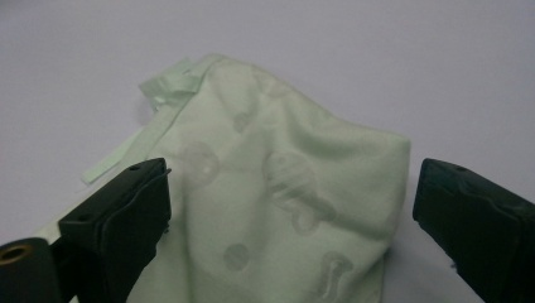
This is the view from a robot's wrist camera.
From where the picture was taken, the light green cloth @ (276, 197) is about 3.9 inches away.
